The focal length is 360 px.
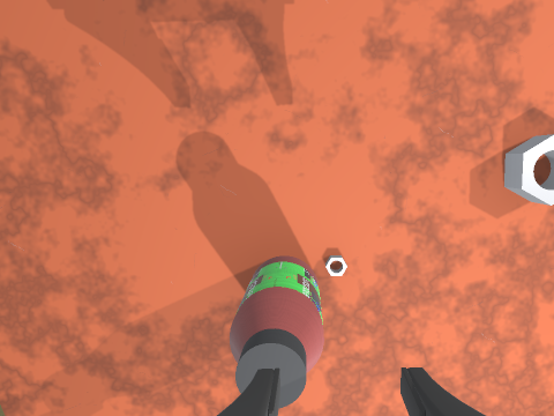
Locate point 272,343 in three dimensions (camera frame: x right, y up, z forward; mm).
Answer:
(-1, -56, 149)

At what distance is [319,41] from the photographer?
0.23 meters

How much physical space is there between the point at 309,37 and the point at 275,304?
167 millimetres

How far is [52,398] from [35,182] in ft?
0.52

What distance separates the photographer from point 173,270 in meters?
0.26

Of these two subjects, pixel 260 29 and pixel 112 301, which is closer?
pixel 260 29

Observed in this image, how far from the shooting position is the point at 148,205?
0.25 metres

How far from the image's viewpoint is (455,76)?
0.738 feet

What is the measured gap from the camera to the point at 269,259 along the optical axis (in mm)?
250

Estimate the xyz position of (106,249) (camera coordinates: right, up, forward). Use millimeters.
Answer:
(-116, -28, 259)

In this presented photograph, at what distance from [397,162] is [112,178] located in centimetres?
19.2

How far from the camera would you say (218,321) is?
0.26 metres

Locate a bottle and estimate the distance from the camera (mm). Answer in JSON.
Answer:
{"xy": [278, 326], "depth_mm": 164}

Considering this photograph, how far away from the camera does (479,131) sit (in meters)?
0.23

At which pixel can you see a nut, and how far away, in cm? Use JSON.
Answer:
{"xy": [341, 269], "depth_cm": 24.4}

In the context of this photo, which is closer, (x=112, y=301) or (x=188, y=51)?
(x=188, y=51)

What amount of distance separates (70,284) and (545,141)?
12.88 inches

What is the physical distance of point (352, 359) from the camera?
0.841ft

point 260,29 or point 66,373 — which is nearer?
point 260,29
